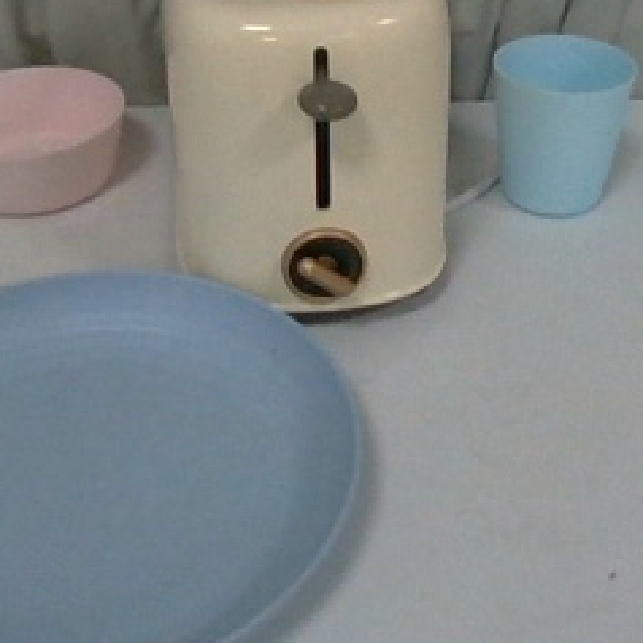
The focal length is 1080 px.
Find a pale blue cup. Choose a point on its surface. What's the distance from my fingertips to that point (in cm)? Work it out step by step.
Where the fingertips would meet: pixel (347, 409), depth ≈ 10.0 cm
Pale blue cup: pixel (560, 160), depth ≈ 57.8 cm
Forward = object depth - fingertip depth = 57.8 - 10.0 = 47.8 cm
Right of the fingertips ≈ 15.2 cm
Down from the fingertips ≈ -2.6 cm
Distance = sqrt(forward^2 + right^2 + down^2) = sqrt(47.8^2 + 15.2^2 + (-2.6)^2) = 50.2 cm
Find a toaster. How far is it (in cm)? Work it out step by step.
Pixel: (306, 79)
Opposite edges: (170, 103), (448, 87)
Apparent size = sqrt((448 - 170)^2 + (103 - 87)^2) = 278 px
True size ≈ 12.5 cm
Distance from the camera = focal length * true size / apparent size = 1080 * 12.5 / 278 = 48.6 cm
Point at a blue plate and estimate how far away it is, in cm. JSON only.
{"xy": [163, 439], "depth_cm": 45.5}
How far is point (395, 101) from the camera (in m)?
0.47
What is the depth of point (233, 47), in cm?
45.4
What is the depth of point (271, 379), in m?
0.48
